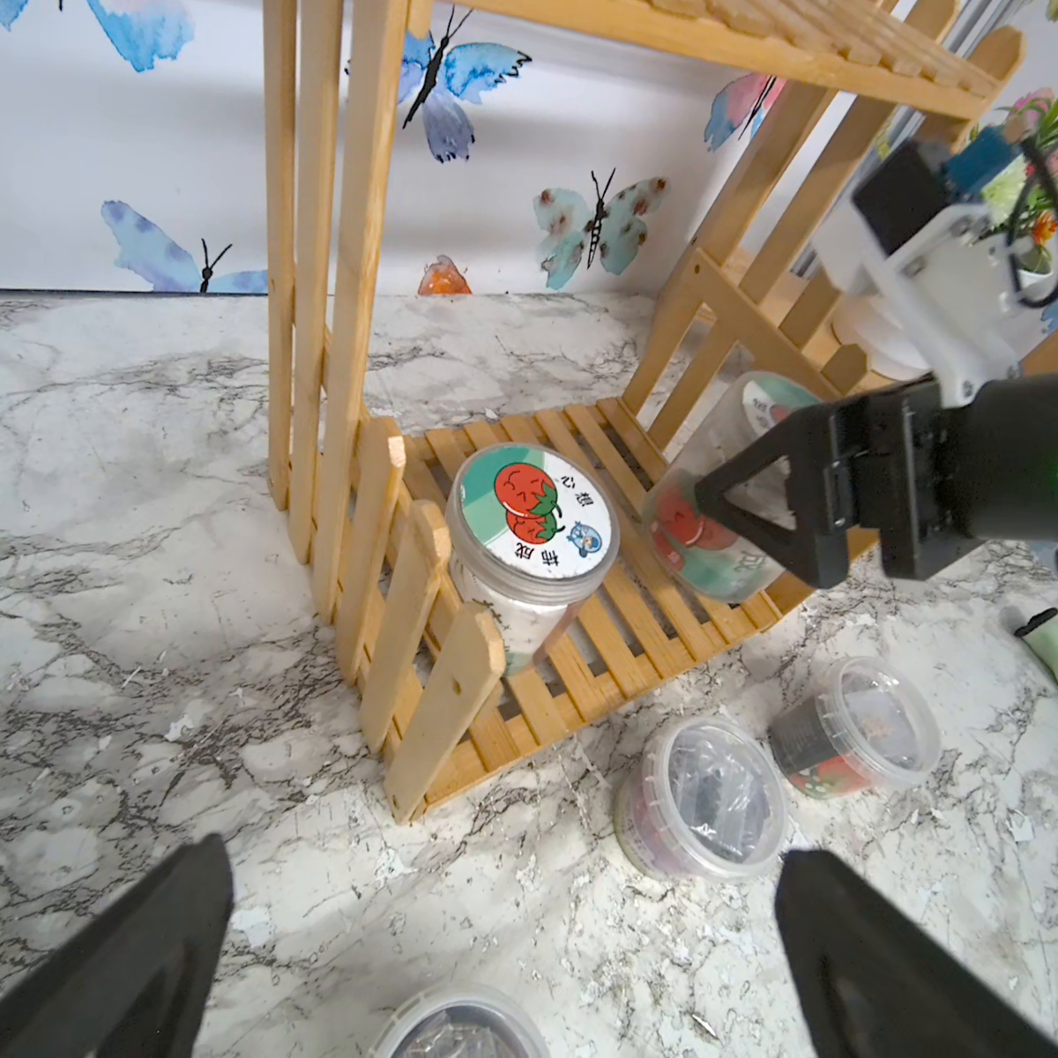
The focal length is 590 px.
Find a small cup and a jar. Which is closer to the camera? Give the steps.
Small cup: pixel (855, 740), depth ≈ 31.6 cm
Jar: pixel (532, 523), depth ≈ 27.1 cm
Comparison: 27.1 < 31.6
Closer: jar
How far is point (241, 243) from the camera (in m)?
0.455
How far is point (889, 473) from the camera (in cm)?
20.2
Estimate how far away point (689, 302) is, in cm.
41.8
